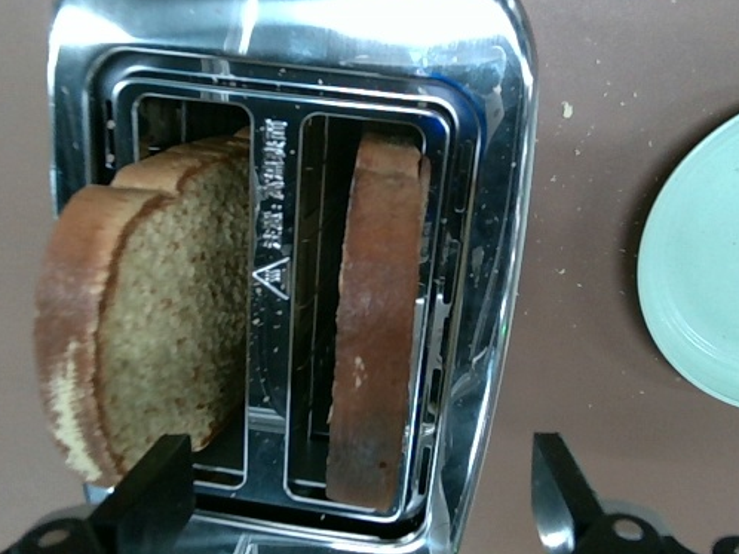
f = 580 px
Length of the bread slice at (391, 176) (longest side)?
The longest measurement of the bread slice at (391, 176) is around 112 mm.

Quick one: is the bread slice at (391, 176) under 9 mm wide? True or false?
False

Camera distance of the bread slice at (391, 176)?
Relative to the camera, the bread slice at (391, 176) sits at a depth of 158 mm.

